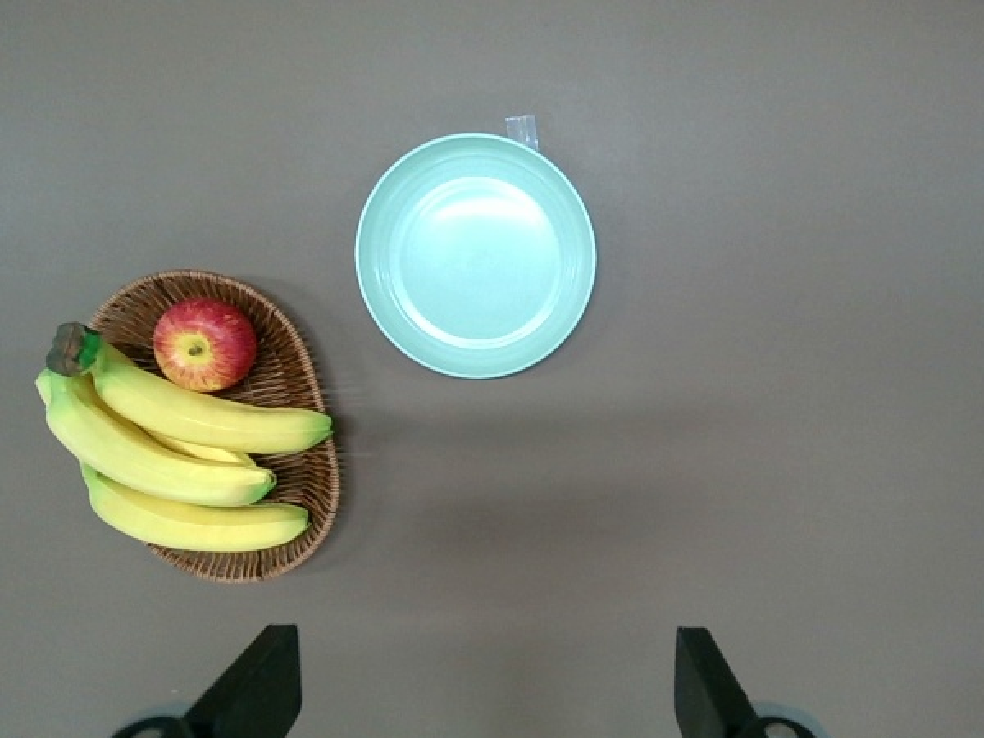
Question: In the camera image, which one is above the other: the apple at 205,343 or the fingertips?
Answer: The apple at 205,343.

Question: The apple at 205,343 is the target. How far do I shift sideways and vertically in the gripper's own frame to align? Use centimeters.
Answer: Left 24.4 cm / up 7.8 cm.

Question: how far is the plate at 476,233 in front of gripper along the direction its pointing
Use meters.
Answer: 0.385 m.

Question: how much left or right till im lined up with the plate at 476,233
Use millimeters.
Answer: Left 35 mm.

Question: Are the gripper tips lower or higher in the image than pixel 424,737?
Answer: Higher.

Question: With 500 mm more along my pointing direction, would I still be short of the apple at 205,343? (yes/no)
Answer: No.

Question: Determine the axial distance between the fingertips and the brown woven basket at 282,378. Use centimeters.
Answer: 39.4 cm.

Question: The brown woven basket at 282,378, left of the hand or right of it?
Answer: Left.

